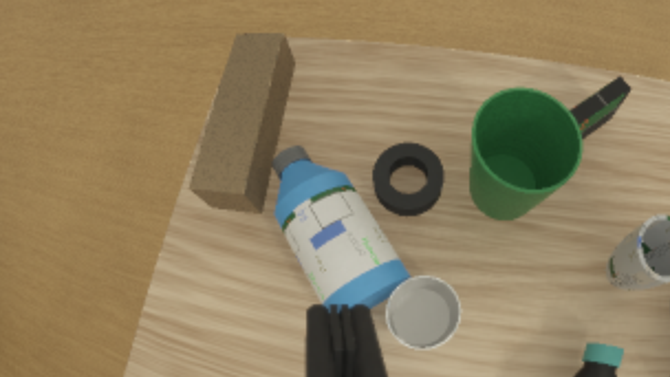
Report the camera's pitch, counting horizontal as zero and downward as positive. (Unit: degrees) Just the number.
67
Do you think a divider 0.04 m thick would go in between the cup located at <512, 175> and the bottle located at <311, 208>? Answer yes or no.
Yes
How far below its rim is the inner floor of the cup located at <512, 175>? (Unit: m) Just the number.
0.08
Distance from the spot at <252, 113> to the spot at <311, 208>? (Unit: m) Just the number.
0.11
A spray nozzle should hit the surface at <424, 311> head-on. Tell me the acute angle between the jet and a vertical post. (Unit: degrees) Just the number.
0
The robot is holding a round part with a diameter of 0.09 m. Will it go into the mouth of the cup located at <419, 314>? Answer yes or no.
No
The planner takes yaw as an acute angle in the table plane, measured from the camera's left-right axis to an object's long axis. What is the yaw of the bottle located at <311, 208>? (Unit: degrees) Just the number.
61
